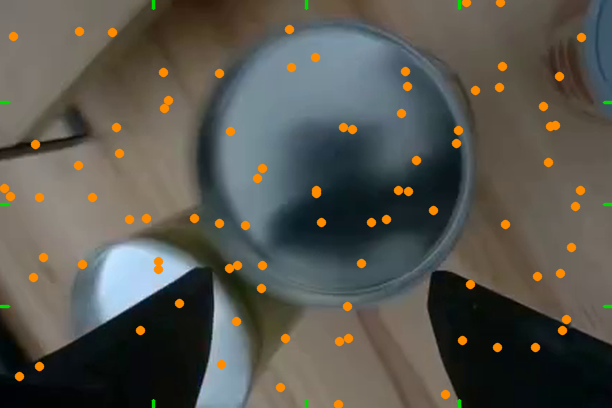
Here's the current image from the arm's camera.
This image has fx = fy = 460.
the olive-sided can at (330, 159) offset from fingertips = left: 1mm; up: 31mm; forward: 7mm
